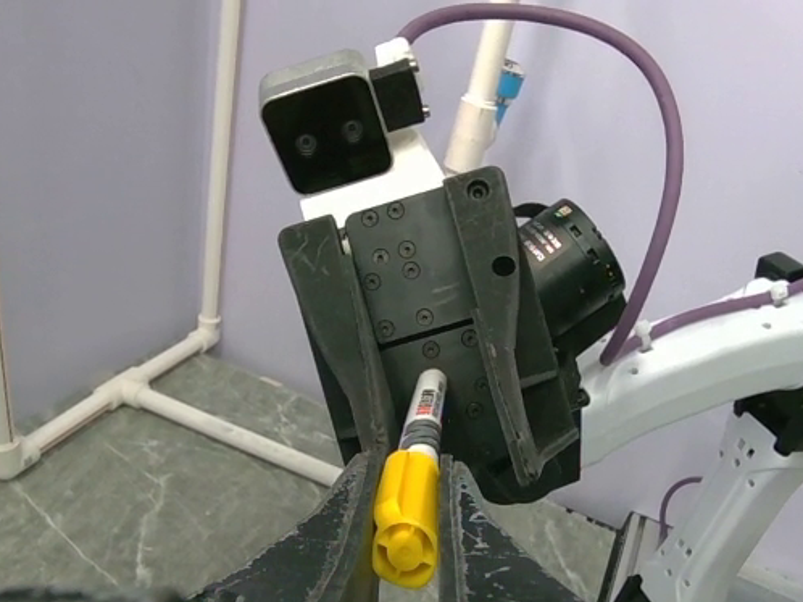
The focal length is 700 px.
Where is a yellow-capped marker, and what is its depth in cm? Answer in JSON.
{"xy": [405, 496], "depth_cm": 12.3}
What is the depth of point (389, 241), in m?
0.253
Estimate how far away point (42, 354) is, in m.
0.826
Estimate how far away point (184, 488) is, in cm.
80.1
